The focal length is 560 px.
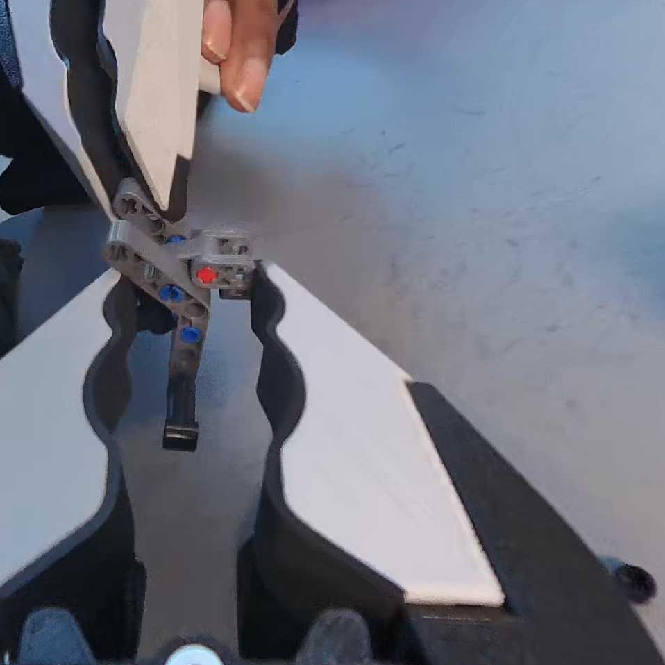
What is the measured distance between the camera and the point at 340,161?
0.259m

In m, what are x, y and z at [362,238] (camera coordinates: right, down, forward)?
(0.008, -0.037, 0.228)

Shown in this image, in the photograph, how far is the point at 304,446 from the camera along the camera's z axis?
83 millimetres

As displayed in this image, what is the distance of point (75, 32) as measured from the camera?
0.150 meters

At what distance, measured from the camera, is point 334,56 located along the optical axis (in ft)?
1.014

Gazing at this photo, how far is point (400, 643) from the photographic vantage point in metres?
0.068

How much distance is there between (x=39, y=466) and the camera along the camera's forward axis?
2.77 inches

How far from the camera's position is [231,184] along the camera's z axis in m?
0.278

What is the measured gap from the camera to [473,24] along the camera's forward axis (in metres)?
0.281

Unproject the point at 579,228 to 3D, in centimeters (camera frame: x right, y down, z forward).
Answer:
(7.3, -3.3, 20.0)

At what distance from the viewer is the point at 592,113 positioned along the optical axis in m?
0.226
